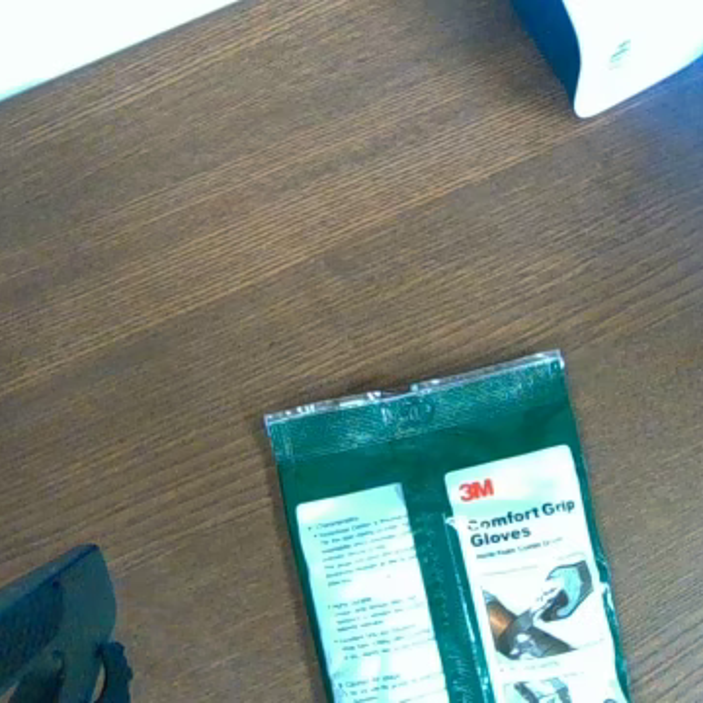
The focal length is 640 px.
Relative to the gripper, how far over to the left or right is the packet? I'd say 1.0 cm to the right.
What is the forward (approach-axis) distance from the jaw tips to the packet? Estimated 14.4 cm.
